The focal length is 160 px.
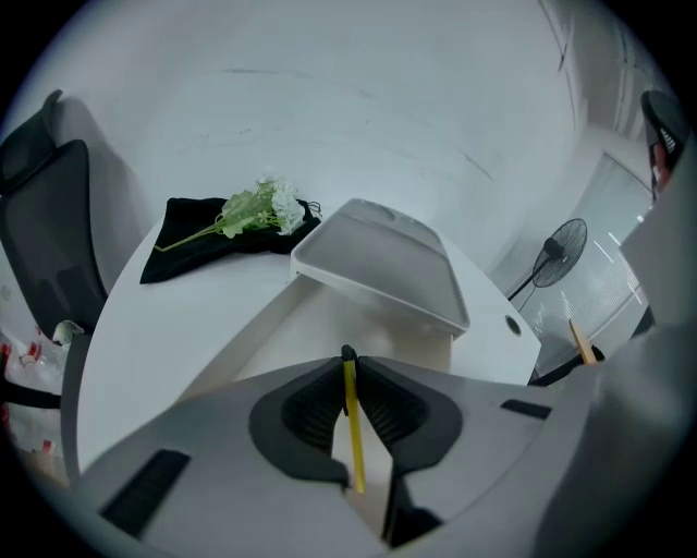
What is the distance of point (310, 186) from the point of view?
0.39 meters

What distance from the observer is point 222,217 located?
0.24m

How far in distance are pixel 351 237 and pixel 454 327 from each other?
15.5cm

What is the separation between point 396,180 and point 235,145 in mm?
440

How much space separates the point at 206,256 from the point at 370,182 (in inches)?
17.33

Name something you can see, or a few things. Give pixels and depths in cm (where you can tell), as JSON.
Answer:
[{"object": "box", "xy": [309, 327], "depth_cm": 16.7}, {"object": "utility knife", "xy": [353, 436]}]

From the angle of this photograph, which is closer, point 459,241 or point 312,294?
point 312,294

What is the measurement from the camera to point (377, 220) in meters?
0.27

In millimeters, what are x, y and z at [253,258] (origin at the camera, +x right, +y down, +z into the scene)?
(-158, -34, 250)

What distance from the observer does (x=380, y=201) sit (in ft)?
1.62

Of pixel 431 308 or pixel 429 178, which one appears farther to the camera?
pixel 429 178

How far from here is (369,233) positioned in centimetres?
22.4

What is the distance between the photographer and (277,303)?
13.5cm

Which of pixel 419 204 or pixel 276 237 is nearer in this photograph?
pixel 276 237

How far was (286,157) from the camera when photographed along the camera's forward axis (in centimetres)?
31.8

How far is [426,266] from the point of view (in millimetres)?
204

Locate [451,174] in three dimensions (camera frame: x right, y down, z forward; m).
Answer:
(0.379, -0.386, 0.488)

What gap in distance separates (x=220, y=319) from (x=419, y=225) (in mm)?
372
